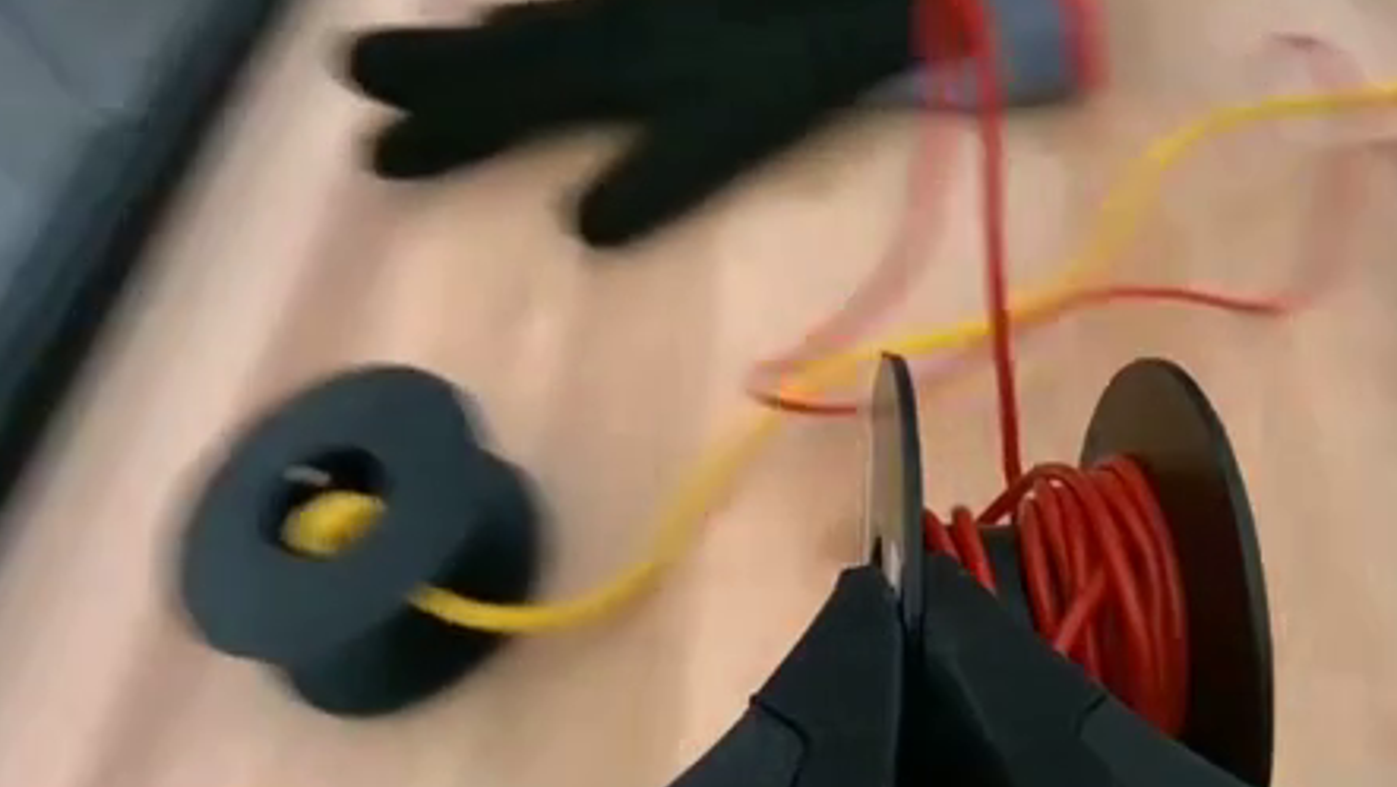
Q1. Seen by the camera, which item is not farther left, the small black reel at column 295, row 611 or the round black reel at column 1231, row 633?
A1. The round black reel.

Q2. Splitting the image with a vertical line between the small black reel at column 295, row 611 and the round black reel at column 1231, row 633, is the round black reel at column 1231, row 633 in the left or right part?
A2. Right.

